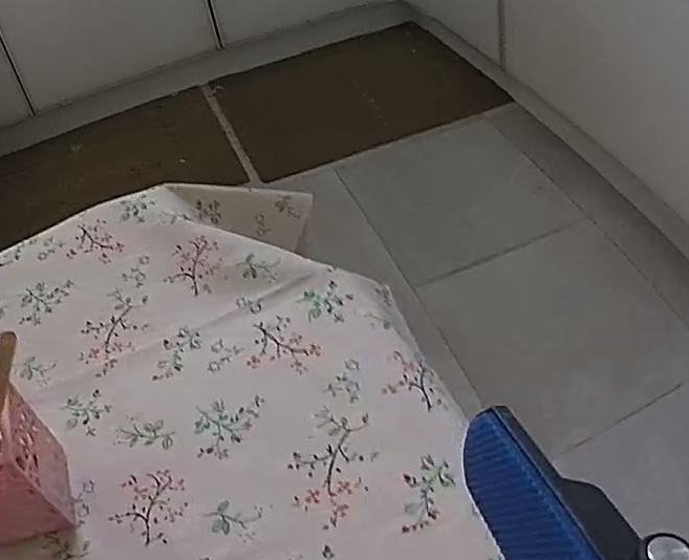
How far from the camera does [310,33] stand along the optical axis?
1298mm

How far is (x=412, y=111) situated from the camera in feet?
3.748

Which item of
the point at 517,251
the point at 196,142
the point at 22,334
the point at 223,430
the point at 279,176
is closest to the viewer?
the point at 223,430

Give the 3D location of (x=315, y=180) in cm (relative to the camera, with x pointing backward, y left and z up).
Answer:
(-103.4, 4.6, 15.9)

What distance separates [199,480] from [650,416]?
1.742 ft

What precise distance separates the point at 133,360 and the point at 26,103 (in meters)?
0.899

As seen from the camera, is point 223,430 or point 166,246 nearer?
point 223,430

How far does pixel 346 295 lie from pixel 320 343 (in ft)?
0.161

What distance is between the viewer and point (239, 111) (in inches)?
47.60

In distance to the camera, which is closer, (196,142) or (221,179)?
(221,179)

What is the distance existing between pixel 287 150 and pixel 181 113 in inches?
10.71

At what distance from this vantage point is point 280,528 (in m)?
0.377

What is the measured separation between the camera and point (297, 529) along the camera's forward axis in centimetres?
37.6

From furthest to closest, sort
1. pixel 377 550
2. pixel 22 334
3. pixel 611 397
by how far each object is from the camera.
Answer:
pixel 611 397, pixel 22 334, pixel 377 550

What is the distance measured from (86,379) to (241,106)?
85.9cm

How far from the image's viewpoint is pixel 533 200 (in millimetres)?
945

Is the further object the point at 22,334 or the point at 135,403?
the point at 22,334

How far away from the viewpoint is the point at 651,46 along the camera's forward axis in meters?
0.687

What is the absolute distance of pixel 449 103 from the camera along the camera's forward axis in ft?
3.764

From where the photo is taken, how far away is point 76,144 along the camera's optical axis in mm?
1197

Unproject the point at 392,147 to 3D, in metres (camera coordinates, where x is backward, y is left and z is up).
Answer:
(-1.075, -0.085, 0.220)

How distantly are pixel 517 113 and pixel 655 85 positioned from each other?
404 mm

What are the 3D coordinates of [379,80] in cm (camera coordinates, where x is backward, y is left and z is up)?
(-123.1, -7.7, 38.8)
